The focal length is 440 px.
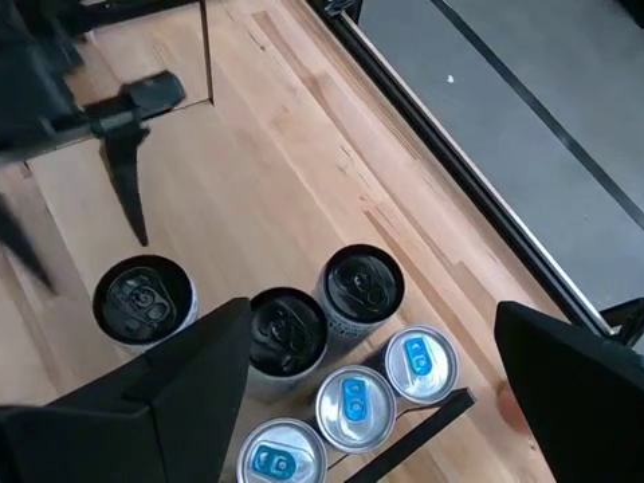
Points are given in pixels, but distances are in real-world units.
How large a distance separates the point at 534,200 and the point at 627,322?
1315 mm

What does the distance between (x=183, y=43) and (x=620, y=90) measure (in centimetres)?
227.5

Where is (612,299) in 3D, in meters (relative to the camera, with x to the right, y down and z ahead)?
(1.078, 0.217, 1.551)

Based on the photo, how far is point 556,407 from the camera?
0.262 feet

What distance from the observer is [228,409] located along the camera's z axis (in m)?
0.088

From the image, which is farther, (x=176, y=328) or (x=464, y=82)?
(x=464, y=82)

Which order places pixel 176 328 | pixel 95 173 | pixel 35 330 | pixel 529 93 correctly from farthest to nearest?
pixel 529 93
pixel 95 173
pixel 35 330
pixel 176 328

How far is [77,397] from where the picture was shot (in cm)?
6.2

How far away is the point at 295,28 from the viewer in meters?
0.648

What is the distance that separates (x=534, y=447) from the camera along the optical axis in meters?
0.449

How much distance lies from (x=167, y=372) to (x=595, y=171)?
7.033ft

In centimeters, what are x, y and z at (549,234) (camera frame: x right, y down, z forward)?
(87.9, -2.8, 163.2)

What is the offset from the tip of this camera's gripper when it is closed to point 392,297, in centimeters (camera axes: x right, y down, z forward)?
(3.0, 1.8, 17.3)

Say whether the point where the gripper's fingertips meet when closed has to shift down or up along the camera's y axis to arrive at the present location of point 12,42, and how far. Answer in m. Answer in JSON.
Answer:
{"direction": "up", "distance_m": 0.119}

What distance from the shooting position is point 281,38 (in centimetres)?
63.5

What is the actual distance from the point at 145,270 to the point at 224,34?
0.473 m

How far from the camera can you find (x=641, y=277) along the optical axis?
1.616 meters

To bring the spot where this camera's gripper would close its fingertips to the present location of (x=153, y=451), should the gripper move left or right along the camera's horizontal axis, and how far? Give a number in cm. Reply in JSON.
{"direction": "left", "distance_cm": 3.9}

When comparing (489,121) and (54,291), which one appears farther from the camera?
(489,121)

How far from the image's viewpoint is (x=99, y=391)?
63mm

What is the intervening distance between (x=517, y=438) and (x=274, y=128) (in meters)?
0.461

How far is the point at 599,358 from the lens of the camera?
0.071m

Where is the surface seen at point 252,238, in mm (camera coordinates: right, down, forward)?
(-70, -3, 451)

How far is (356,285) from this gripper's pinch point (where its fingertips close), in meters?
0.175

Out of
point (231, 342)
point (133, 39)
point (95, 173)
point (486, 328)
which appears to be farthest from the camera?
point (133, 39)

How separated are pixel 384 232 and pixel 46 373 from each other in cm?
37.5

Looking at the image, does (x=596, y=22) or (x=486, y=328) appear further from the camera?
(x=596, y=22)
